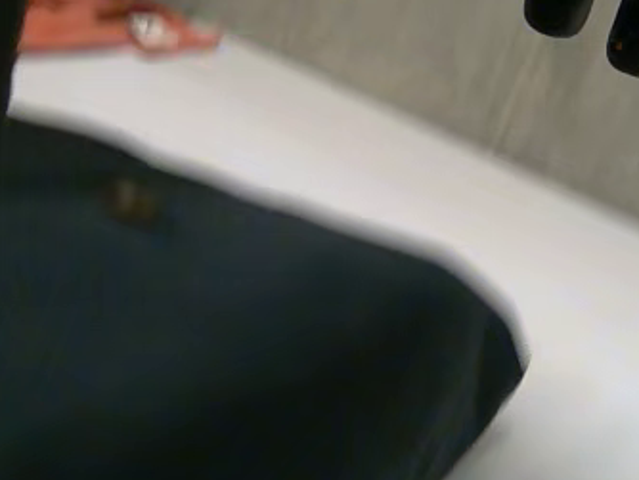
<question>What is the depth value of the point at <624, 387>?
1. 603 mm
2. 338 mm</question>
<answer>2.</answer>
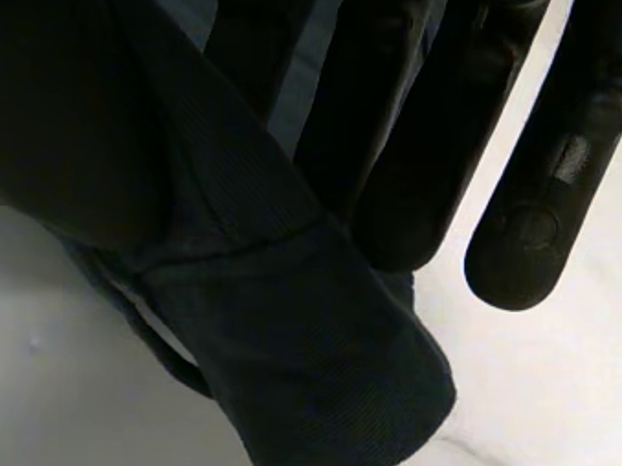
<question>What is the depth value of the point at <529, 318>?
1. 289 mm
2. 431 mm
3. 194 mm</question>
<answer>1.</answer>
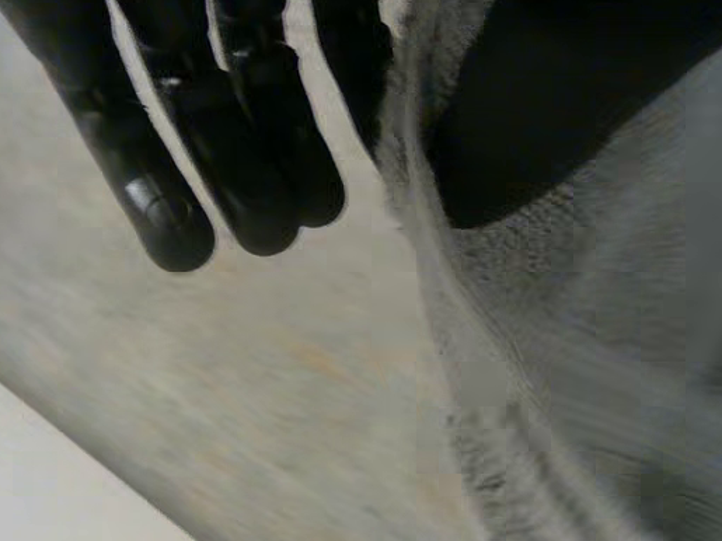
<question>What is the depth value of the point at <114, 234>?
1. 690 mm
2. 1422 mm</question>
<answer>1.</answer>
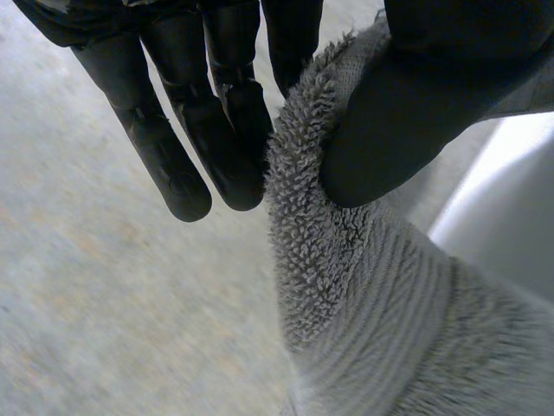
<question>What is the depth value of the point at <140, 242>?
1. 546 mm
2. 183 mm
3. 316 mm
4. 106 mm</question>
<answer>1.</answer>
